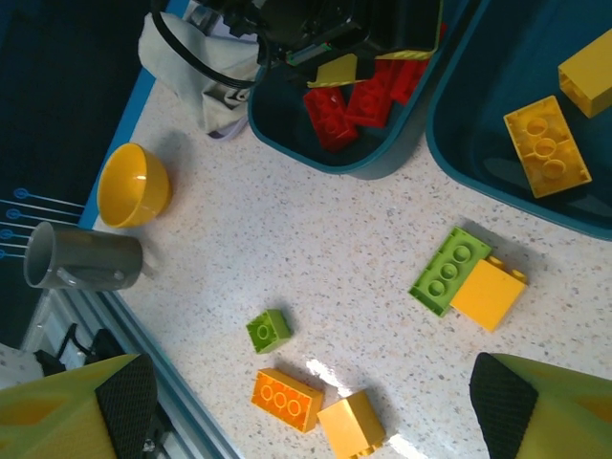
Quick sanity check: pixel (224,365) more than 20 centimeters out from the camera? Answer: Yes
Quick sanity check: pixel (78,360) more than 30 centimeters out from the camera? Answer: Yes
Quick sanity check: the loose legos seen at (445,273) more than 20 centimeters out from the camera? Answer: Yes
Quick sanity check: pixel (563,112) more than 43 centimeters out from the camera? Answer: No
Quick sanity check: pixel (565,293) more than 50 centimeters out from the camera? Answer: No
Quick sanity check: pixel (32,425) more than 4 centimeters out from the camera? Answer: Yes
